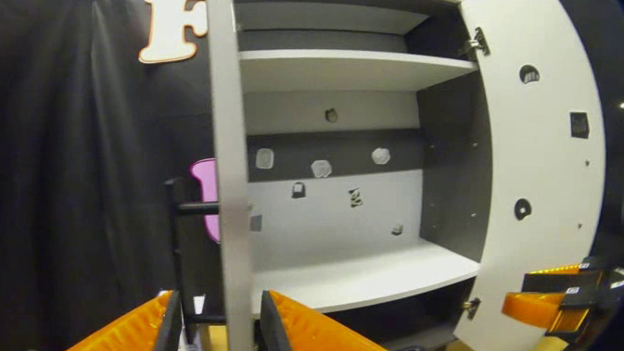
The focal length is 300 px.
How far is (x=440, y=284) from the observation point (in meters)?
0.48

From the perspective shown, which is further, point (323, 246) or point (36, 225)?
point (323, 246)

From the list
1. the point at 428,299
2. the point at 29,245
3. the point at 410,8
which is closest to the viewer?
the point at 29,245

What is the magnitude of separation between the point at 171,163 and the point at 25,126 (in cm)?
39.8

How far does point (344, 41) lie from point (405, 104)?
0.768 feet

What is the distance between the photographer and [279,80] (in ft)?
1.68

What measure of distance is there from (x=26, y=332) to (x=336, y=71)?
795 mm

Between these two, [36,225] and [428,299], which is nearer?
[36,225]

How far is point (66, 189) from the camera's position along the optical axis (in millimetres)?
508

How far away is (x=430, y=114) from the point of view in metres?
0.69

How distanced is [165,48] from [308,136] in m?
0.48

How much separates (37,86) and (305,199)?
67.7 centimetres

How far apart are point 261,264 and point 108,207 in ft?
1.54

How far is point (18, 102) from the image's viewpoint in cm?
32.5

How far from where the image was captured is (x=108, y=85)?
2.139ft

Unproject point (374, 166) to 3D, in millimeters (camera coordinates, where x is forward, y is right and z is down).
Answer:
(725, 156, -24)

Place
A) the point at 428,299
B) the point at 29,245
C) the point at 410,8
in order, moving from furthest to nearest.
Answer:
the point at 428,299, the point at 410,8, the point at 29,245

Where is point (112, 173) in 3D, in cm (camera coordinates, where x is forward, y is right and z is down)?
(67.5, -53.8, -0.2)

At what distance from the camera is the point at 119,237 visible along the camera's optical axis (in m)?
0.69

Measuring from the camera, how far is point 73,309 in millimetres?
457

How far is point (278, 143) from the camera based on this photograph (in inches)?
26.57

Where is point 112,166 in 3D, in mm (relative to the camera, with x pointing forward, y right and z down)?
(675, -538, -26)

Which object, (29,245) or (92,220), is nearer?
(29,245)
